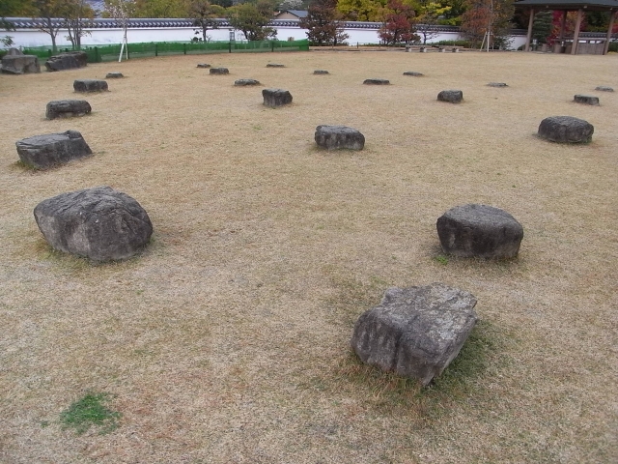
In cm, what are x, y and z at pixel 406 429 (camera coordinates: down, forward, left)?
(115, 288, -57)

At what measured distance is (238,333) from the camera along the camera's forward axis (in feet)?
12.3

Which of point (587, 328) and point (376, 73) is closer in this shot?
point (587, 328)

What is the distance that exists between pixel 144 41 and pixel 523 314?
30.6m

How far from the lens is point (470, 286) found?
4.43m

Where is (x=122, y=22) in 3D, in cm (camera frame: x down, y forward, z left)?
(-1174, 2772, 1049)

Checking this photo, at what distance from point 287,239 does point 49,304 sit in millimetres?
2333

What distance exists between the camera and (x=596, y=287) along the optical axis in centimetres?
447

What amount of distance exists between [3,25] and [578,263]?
26.1 metres

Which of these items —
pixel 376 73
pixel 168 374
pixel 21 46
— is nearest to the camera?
pixel 168 374

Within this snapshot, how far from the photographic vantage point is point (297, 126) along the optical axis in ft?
34.1

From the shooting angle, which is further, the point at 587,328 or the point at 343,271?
the point at 343,271

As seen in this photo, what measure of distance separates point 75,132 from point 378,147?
17.0ft

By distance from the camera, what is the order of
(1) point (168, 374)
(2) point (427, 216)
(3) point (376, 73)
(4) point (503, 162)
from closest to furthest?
(1) point (168, 374)
(2) point (427, 216)
(4) point (503, 162)
(3) point (376, 73)

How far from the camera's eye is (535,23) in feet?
121

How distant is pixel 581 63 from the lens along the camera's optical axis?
25203 mm

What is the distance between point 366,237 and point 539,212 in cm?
240

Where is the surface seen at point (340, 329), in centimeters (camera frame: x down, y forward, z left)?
(75, 381, -24)

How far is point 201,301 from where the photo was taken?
4.16m

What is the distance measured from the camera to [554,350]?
3602 mm

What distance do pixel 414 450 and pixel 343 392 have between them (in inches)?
23.2

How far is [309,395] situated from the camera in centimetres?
314
